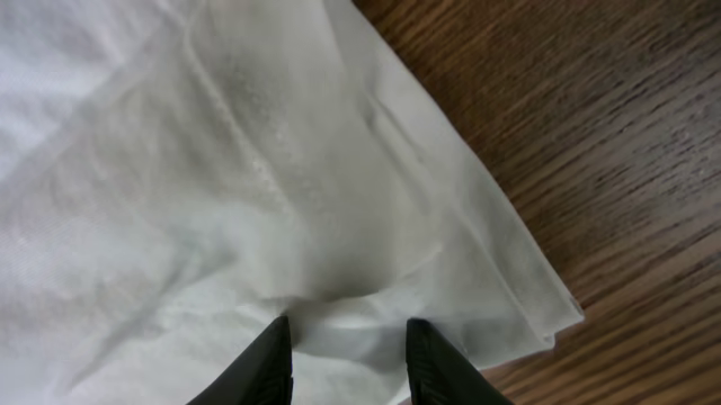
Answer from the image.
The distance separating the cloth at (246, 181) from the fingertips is 0.048 m.
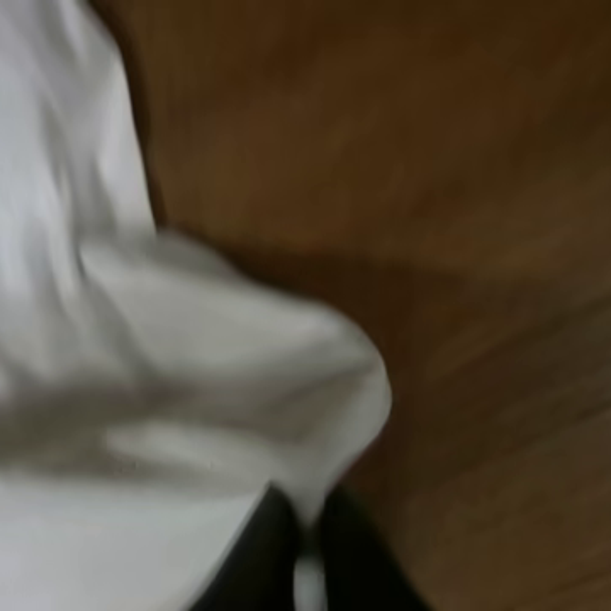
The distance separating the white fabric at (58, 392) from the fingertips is 0.103 m.
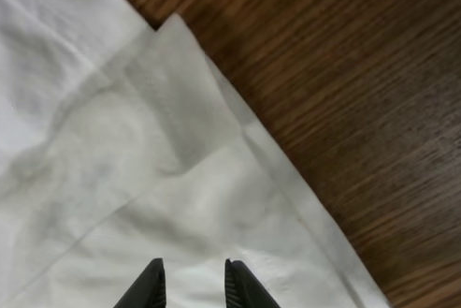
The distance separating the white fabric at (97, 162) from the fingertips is 0.057 m.
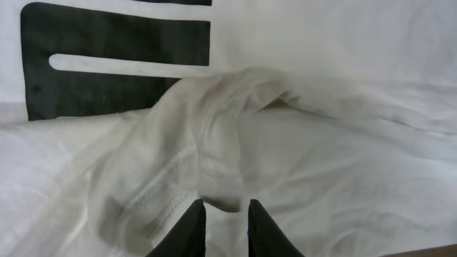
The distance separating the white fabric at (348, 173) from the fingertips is 0.100 m.
